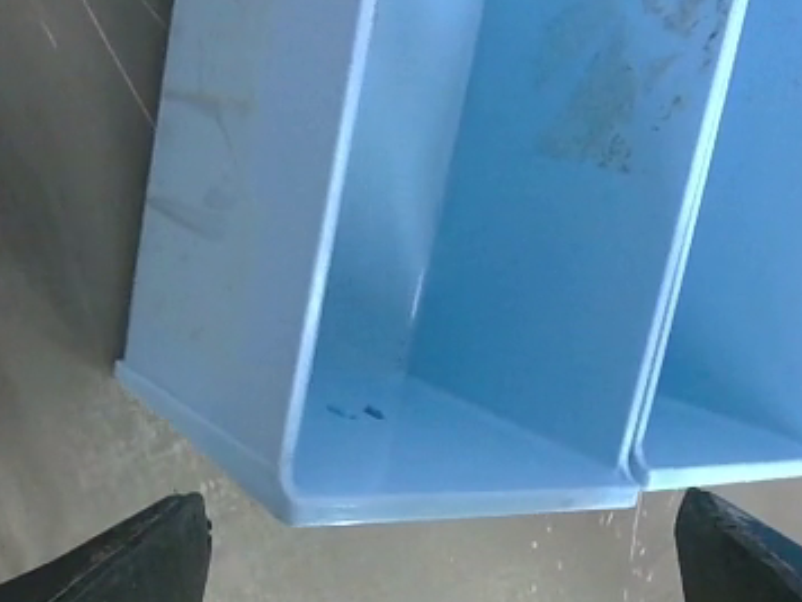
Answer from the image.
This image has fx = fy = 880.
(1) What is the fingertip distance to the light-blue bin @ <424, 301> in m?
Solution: 0.077 metres
